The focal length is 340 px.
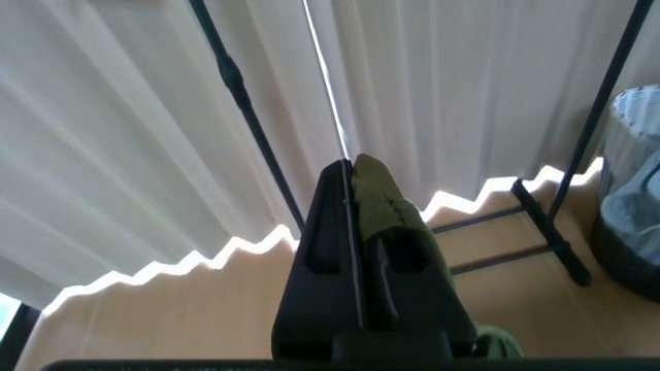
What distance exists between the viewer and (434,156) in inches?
41.11

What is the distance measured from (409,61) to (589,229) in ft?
2.71

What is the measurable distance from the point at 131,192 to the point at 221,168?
0.29m

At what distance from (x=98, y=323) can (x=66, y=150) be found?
0.79m

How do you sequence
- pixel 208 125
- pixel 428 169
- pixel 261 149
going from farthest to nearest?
pixel 428 169
pixel 208 125
pixel 261 149

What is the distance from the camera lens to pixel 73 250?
122.4 cm

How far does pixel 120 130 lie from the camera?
2.822 ft

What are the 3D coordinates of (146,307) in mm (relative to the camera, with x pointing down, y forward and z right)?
(487, 1287, -694)

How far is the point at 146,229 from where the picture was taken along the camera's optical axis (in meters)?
1.16

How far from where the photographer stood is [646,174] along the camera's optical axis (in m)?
0.64

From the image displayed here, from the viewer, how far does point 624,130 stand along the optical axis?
754 mm

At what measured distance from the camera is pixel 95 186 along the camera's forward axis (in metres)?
0.98

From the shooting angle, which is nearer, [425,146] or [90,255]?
[425,146]

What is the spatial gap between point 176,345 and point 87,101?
86.0cm

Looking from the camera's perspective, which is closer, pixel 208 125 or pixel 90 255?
pixel 208 125

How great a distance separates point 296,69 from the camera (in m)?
0.77

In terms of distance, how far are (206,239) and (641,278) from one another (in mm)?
1345

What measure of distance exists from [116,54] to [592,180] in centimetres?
146.4

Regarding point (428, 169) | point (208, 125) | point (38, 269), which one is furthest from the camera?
point (38, 269)

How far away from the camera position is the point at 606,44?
32.20 inches

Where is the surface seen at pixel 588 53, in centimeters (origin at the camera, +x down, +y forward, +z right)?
(-32.4, 83.0, 65.8)

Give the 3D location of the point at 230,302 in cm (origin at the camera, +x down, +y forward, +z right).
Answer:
(44.0, 122.1, -35.0)

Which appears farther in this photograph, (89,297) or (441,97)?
(89,297)
